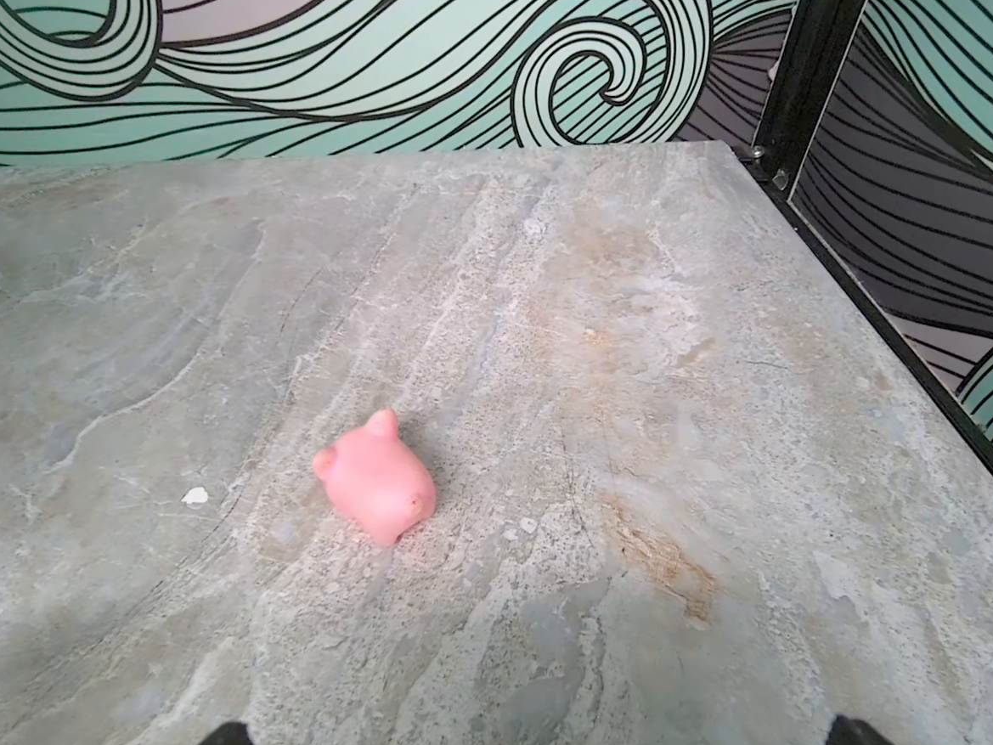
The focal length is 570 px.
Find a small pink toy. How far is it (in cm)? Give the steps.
Pixel: (375, 475)
Edges: (348, 432), (405, 533)
Span in the image = √((405 − 348)² + (533 − 432)²) = 116 px
Actual span ≈ 3.9 cm
Depth = focal length × actual span / span in the image = 570 × 3.9 / 116 = 19.2 cm
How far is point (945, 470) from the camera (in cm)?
23.6
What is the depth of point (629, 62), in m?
0.405
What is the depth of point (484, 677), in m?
0.176
